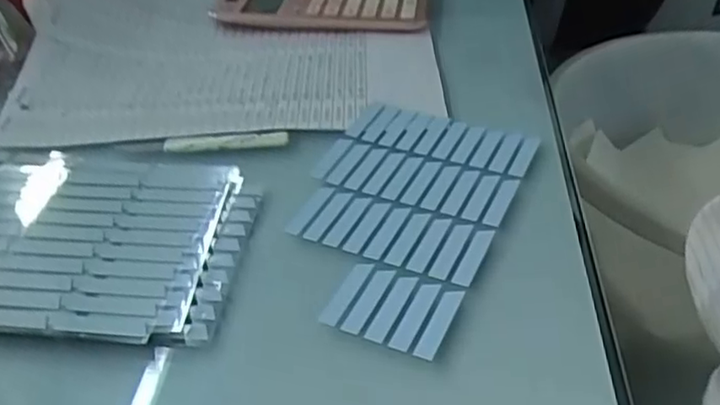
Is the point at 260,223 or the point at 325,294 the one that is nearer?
the point at 325,294

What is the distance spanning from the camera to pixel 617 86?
1.008m

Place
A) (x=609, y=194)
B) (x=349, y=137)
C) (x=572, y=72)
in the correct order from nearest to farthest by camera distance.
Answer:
(x=349, y=137)
(x=609, y=194)
(x=572, y=72)

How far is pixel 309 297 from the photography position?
12.17 inches

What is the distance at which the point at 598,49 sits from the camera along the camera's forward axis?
921 mm

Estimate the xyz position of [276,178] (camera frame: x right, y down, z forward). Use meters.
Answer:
(-0.048, -0.014, 0.382)

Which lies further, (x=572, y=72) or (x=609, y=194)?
(x=572, y=72)

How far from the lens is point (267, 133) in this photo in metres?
0.413

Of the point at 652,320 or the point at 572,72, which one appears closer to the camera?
the point at 652,320

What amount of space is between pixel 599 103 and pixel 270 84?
682mm

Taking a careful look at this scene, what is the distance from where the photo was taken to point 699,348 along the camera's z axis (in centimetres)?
71.9

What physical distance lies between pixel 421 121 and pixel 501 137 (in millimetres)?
51

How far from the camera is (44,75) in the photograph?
0.477 meters

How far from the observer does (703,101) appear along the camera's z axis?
1.117 m

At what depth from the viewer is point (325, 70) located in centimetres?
49.0

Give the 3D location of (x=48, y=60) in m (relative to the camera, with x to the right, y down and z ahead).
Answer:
(-0.230, -0.105, 0.492)

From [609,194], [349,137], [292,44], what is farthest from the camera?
[609,194]

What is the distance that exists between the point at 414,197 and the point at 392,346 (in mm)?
102

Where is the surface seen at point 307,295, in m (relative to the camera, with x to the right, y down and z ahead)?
(-0.025, 0.043, 0.310)

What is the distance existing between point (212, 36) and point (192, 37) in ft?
0.055

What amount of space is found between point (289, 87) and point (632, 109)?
2.565ft

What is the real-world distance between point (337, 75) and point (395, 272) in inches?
8.45

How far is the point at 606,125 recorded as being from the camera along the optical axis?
1063 millimetres
